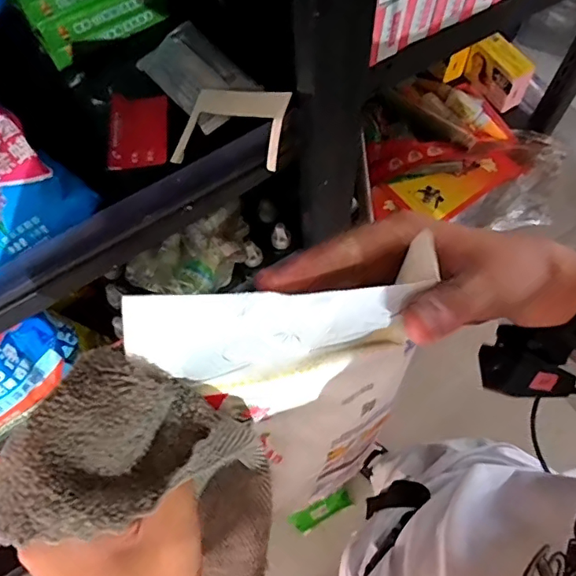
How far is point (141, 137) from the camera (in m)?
0.480
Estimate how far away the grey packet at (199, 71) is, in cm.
49.7
